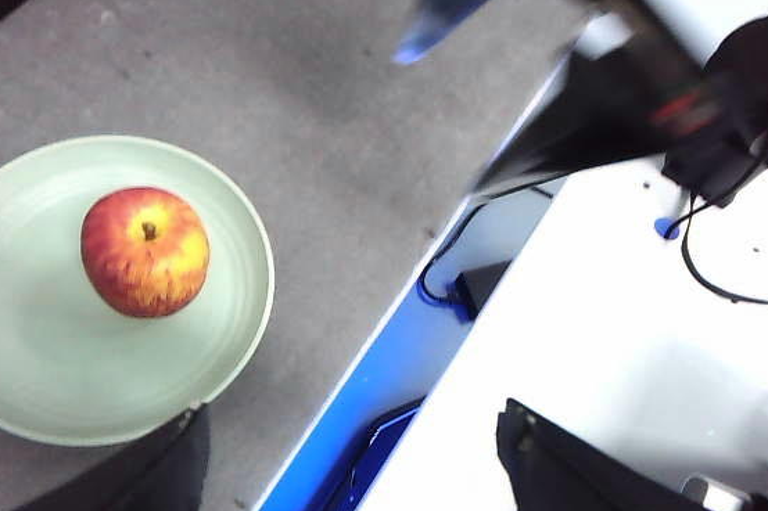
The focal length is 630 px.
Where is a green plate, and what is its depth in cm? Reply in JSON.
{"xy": [27, 342], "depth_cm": 37.9}
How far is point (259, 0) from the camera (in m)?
0.500
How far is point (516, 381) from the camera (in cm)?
41.2
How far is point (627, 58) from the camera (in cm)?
25.1
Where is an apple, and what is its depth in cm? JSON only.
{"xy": [143, 237], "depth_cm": 34.2}
